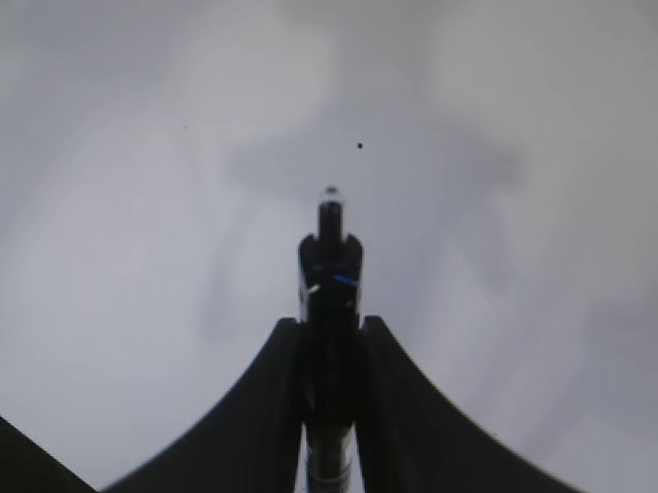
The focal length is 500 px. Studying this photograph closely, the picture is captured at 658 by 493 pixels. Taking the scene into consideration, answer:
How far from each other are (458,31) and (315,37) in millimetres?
82

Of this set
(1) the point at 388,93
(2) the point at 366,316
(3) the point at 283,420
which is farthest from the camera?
(1) the point at 388,93

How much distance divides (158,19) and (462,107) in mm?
188

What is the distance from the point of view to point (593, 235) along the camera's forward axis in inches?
10.77

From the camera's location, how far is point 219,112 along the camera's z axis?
11.70 inches

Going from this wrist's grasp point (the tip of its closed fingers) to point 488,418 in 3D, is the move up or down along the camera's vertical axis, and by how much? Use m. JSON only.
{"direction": "down", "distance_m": 0.077}

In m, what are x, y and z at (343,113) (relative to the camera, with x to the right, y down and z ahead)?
(0.008, -0.065, 0.291)

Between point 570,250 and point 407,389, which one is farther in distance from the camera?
point 570,250

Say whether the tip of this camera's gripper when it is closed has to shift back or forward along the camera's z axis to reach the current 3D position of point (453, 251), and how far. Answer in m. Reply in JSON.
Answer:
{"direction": "forward", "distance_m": 0.158}

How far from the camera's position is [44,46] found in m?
0.31

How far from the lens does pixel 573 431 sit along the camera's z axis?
0.873ft

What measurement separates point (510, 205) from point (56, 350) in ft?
0.89

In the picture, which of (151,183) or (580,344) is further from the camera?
(151,183)

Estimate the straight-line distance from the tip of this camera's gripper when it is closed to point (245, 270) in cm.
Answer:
17.3

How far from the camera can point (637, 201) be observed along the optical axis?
10.76 inches

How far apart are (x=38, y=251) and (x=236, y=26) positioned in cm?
17.7

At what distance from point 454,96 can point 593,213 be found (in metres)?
0.10

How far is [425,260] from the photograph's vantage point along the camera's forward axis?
0.917ft

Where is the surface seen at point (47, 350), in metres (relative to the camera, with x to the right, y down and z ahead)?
(-0.162, 0.071, 0.293)

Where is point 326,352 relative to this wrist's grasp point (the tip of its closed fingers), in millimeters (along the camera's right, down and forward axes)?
(0, 0, -19)

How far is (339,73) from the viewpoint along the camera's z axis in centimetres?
29.3

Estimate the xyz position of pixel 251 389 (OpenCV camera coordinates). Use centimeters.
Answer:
(-1.3, 2.8, 8.6)

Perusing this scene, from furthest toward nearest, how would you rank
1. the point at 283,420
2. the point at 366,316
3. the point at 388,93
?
the point at 388,93
the point at 366,316
the point at 283,420

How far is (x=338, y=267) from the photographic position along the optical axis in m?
0.09

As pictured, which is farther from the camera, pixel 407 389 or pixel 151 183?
pixel 151 183

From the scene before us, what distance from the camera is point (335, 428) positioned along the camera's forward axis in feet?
0.36

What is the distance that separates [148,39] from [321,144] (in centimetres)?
12.4
